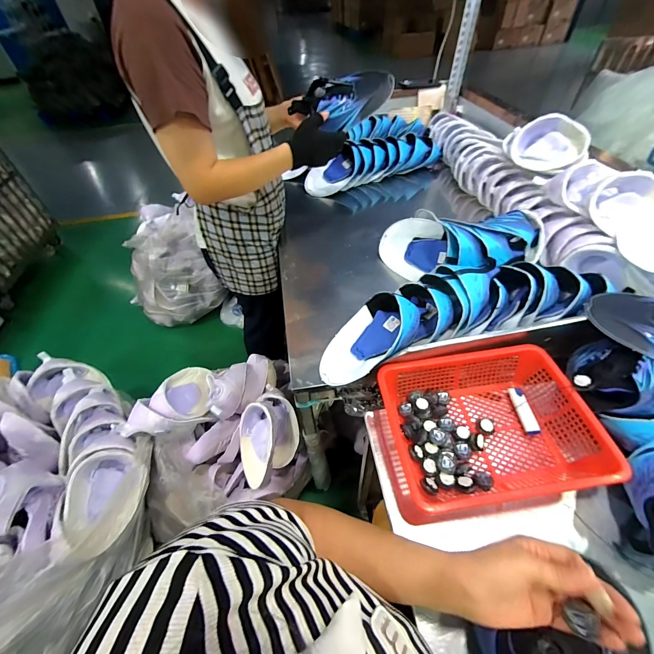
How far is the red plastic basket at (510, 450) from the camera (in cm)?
50.1
